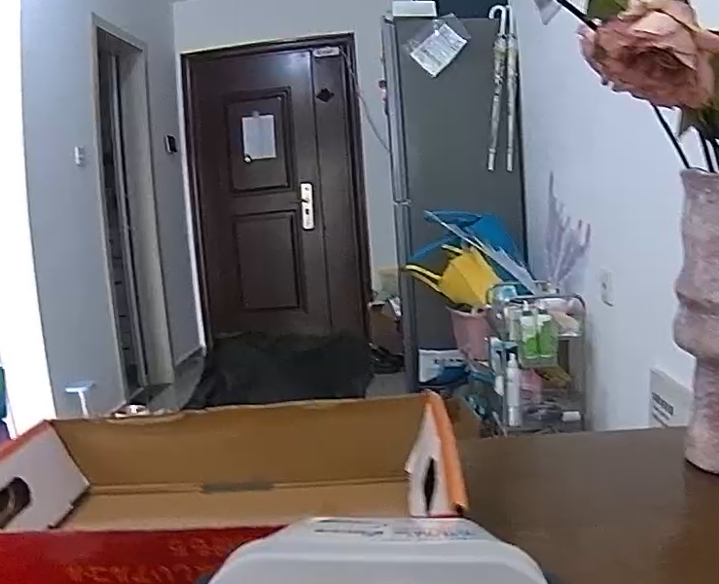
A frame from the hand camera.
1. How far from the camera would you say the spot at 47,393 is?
approximately 2.74 m
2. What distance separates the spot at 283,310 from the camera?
approximately 4.87 m
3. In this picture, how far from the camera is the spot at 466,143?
approximately 3.03 m
